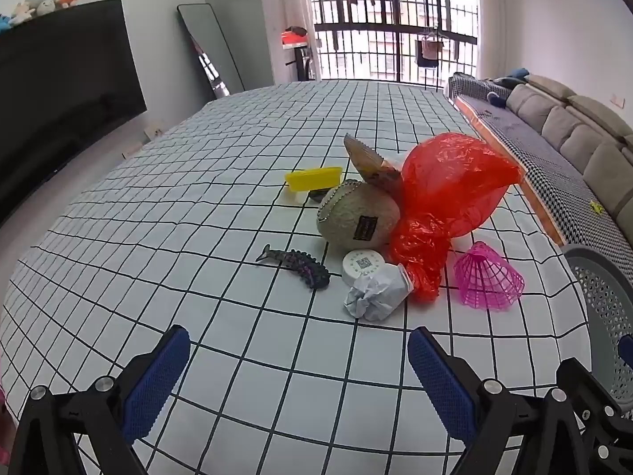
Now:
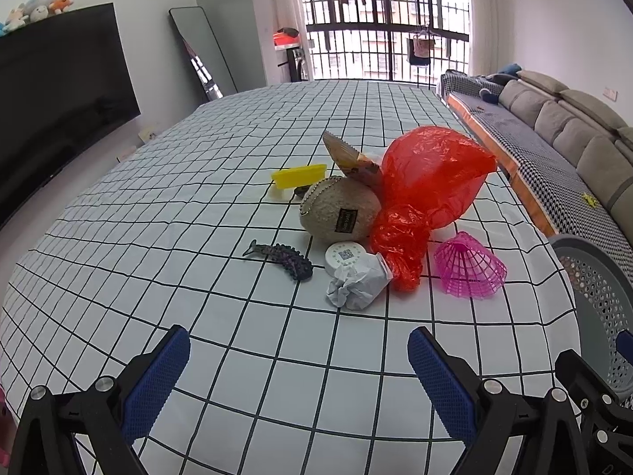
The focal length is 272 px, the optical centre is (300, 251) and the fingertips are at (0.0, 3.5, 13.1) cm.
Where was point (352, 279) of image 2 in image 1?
[373, 291]
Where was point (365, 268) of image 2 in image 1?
[386, 279]
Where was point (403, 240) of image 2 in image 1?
[423, 250]
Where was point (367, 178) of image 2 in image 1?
[387, 185]
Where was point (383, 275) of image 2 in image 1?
[404, 286]
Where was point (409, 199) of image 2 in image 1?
[431, 208]
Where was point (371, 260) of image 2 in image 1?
[392, 270]
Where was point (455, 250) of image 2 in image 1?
[472, 260]
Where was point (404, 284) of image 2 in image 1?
[424, 295]
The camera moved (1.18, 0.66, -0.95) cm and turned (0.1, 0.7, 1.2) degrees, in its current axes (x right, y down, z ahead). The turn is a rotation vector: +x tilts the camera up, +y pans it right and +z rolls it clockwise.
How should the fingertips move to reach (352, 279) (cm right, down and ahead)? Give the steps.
Same point in image 1: (373, 291)
Lens distortion: too large to triangulate
Depth by eye ≈ 19.5 cm
Right of the camera = (x - centre x) × depth / focal length = (352 - 300) × 19.5 / 272 = 3.7 cm
Down from the camera = (y - centre y) × depth / focal length = (279 - 251) × 19.5 / 272 = 2.0 cm
From the fingertips = (right, down, depth) - fingertips = (3.7, 2.0, 19.5) - (0.0, 3.5, 13.1) = (3.7, -1.5, 6.4) cm
Between the fingers? no
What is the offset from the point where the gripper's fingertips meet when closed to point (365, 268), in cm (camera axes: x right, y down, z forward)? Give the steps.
Same point in image 1: (386, 279)
Lens distortion: too large to triangulate
Depth by eye ≈ 19.6 cm
Right of the camera = (x - centre x) × depth / focal length = (365 - 300) × 19.6 / 272 = 4.7 cm
Down from the camera = (y - centre y) × depth / focal length = (268 - 251) × 19.6 / 272 = 1.2 cm
From the fingertips = (right, down, depth) - fingertips = (4.7, 1.2, 19.6) - (0.0, 3.5, 13.1) = (4.7, -2.3, 6.5) cm
Between the fingers? no
